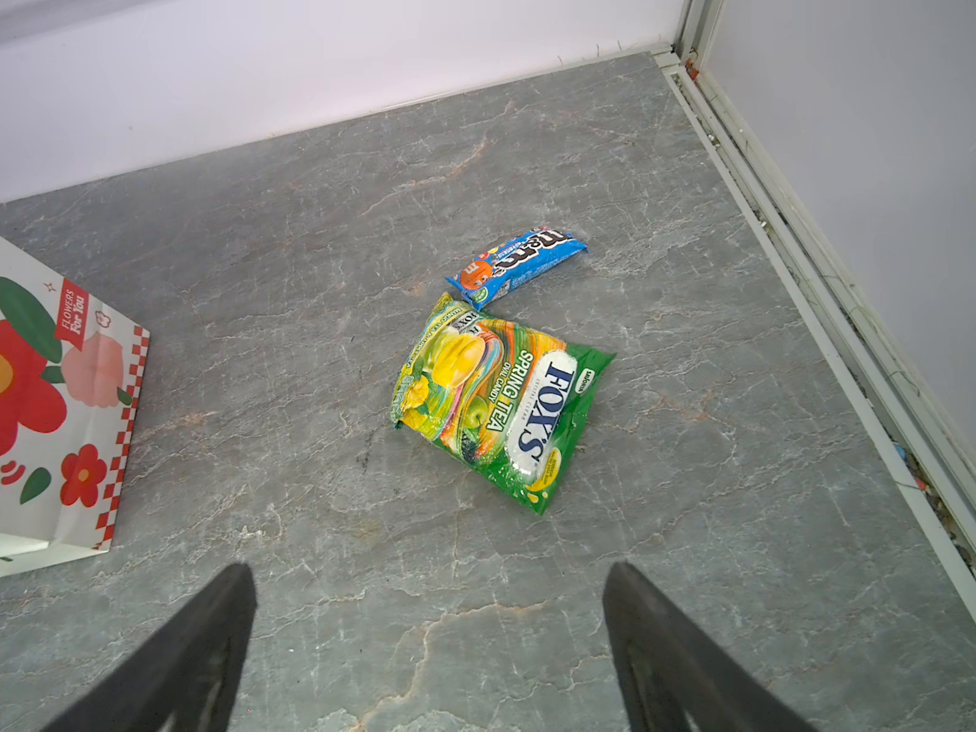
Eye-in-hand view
Which side of the blue packet @ <533, 252> do I put my fingers on to slide it closer to the gripper, right or left, in the camera view?
A: right
B: left
A
If the gripper was sweeping rightward in the camera view to line up with the green packet @ <492, 390> and stopped now, which describes its error, overshot or stopped short?
A: overshot
B: stopped short
B
If the photo is trimmed a little at a time from the bottom, which of the green packet @ <492, 390> or the blue packet @ <533, 252> gets cut off first?
A: the blue packet
B: the green packet
B
